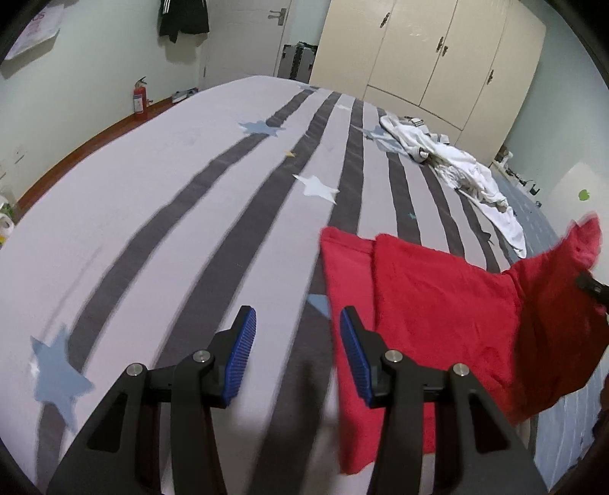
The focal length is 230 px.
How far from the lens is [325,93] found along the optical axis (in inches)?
29.56

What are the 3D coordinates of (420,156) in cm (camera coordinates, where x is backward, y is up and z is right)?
(-50.0, 22.9, 30.9)

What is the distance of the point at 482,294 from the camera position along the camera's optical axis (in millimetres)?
237

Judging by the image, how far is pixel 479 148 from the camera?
4.013 feet

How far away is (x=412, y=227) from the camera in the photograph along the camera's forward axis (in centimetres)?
31.0

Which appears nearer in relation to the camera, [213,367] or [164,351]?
[213,367]

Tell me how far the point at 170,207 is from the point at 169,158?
0.122 meters

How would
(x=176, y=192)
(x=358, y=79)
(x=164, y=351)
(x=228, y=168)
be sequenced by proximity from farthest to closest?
(x=358, y=79) → (x=228, y=168) → (x=176, y=192) → (x=164, y=351)

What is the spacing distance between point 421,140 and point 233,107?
49.9 cm

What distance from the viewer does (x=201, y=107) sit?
46.0cm

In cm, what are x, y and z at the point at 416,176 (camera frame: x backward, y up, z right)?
(-44.0, 15.3, 25.5)

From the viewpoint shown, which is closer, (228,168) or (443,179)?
(228,168)

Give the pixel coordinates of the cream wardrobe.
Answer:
[426,57]

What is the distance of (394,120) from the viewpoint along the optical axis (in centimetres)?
61.8

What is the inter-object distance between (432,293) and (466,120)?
65.62 inches

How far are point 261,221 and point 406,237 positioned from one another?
191 mm

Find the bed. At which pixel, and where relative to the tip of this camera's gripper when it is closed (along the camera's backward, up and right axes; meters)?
(160, 213), offset (-0.099, 0.073, -0.158)

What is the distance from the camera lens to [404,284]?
0.725 feet

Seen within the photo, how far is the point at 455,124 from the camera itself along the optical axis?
3.900 ft

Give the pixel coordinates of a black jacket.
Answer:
(182, 19)
